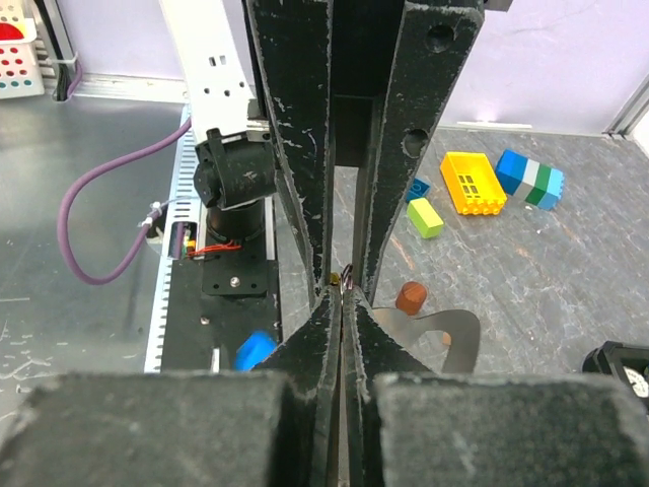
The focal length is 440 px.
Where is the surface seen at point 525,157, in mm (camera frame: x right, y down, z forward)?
(315, -134, 668)

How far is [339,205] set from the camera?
0.537 m

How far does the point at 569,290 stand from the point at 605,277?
0.071 metres

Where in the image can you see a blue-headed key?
(254, 351)

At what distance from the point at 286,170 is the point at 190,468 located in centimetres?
12.0

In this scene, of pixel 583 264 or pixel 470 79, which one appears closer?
pixel 583 264

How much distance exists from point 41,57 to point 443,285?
2.082 feet

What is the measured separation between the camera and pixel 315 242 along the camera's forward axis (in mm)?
151

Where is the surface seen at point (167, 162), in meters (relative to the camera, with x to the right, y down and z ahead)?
(-0.210, -0.108, 0.600)

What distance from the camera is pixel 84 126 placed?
619 mm

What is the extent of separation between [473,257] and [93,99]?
58.9 centimetres

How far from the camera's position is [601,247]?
0.613 m

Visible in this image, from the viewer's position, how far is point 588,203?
67.1cm

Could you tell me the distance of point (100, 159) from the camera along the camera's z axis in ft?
1.920

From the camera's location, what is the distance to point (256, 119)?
42.0 centimetres

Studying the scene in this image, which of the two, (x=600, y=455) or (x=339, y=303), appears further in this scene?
(x=339, y=303)

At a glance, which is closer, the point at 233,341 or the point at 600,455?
the point at 600,455

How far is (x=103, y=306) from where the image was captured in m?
0.455
